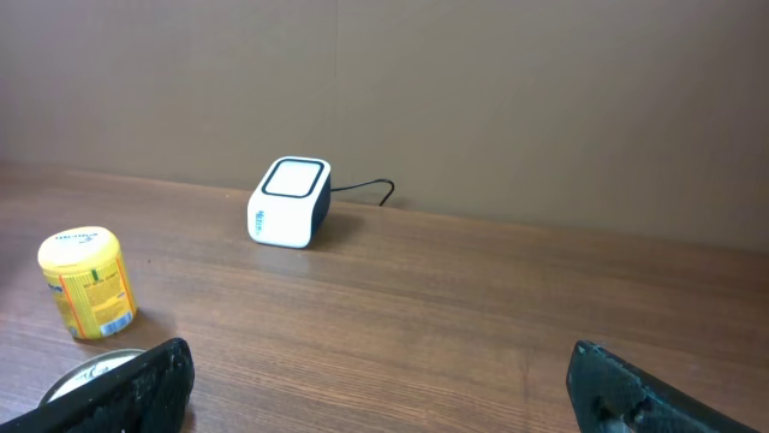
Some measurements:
Operator: Would the small yellow can at pixel [78, 254] have to move rightward in the picture to reach its centre?
Robot: Yes
Operator: To pan the camera from the small yellow can at pixel [78, 254] toward the white barcode scanner at pixel [290, 202], which way should it turn, left or right?
Robot: Right
Operator: From the wrist camera's view, if the gripper slides left, is it moving toward or away from the white barcode scanner at pixel [290, 202]?
Robot: Toward
